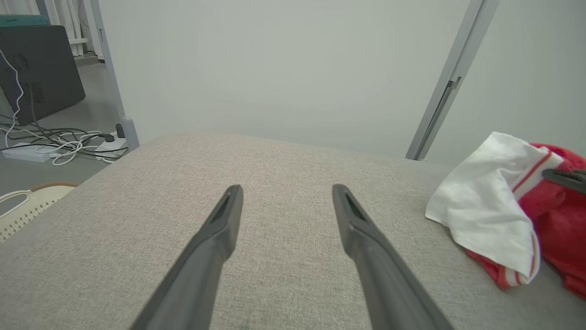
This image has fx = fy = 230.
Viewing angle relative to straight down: 59 degrees
